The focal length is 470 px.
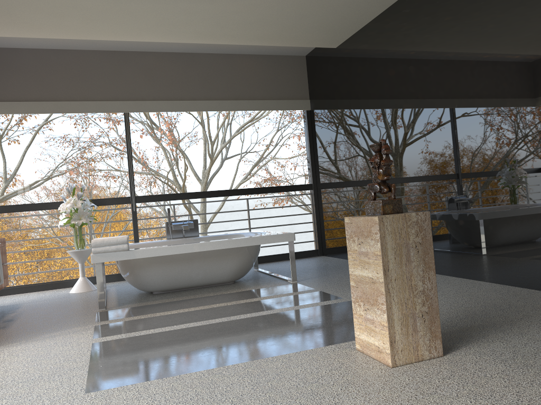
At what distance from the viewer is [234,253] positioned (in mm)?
4799

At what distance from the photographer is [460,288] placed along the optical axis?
3759 mm

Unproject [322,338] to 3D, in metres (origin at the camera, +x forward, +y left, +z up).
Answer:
(2.71, -0.30, -0.81)

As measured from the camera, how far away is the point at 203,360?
2482 mm

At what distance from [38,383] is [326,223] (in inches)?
191

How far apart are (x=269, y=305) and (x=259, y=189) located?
312cm

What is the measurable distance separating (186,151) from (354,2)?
4260 mm

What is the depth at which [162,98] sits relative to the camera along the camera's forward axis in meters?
6.28

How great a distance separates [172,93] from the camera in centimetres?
633

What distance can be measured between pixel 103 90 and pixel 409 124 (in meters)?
3.84

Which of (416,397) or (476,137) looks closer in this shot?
(416,397)

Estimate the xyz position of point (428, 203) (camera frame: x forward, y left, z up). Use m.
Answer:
(4.57, -1.54, -0.06)

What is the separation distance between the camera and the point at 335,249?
257 inches

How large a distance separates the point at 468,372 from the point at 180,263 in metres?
3.15

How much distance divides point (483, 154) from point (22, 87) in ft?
17.2

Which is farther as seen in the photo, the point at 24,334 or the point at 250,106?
the point at 250,106

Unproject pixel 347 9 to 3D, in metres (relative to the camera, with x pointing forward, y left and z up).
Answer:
(4.92, -0.81, 1.98)

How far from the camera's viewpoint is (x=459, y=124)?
4.09 m

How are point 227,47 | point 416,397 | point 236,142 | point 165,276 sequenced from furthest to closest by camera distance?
point 236,142
point 227,47
point 165,276
point 416,397

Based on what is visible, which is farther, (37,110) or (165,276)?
(37,110)

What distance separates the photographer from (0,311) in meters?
4.55

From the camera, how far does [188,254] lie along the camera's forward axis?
4.63 meters

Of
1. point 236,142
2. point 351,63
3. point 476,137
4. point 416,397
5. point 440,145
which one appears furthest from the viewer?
point 236,142
